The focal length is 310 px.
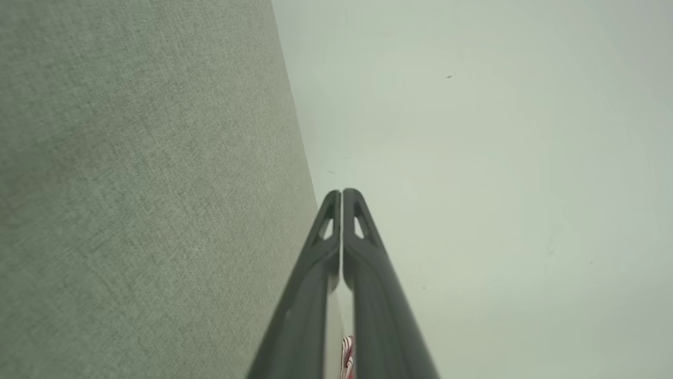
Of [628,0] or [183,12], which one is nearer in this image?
[183,12]

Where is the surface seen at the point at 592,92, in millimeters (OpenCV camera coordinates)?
(397, -150, 461)

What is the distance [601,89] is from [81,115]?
0.628m

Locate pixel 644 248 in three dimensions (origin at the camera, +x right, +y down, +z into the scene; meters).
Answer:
(0.602, 0.116, 0.571)

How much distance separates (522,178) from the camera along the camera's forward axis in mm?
535

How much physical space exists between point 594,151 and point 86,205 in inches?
26.00

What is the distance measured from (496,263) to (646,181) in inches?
11.58

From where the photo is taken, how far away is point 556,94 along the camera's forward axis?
1.542ft

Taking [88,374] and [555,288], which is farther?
[555,288]

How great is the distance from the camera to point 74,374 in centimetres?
13.0

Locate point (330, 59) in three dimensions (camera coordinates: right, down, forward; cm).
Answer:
(-1.0, -20.6, 48.6)

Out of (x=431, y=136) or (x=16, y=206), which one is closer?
(x=16, y=206)

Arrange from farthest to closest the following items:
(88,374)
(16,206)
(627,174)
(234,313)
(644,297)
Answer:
(644,297) > (627,174) > (234,313) > (88,374) > (16,206)

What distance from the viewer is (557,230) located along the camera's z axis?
577 millimetres

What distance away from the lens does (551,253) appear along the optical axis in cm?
59.7

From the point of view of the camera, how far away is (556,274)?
61.4cm

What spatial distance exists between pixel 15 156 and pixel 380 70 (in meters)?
0.452

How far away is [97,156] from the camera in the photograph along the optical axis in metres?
0.148

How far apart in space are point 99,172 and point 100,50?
63mm

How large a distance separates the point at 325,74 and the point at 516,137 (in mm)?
332

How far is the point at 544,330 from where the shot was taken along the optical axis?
2.204 ft

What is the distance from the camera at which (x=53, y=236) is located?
12.7 cm

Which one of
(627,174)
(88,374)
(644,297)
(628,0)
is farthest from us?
(644,297)
